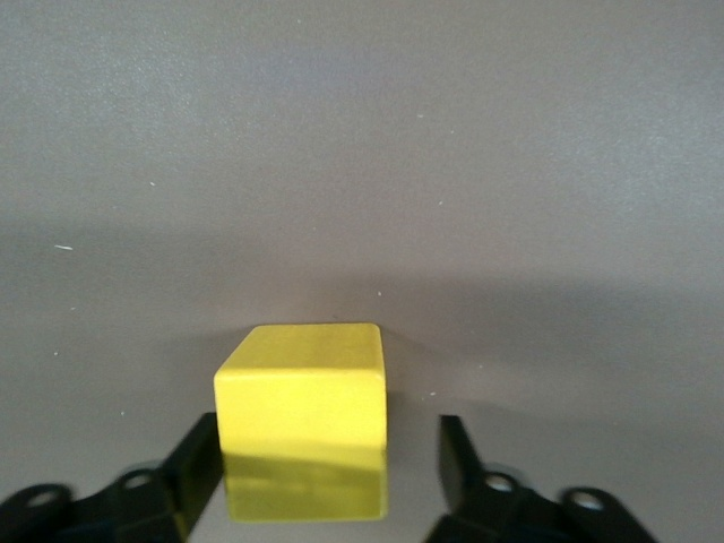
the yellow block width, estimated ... 5 centimetres
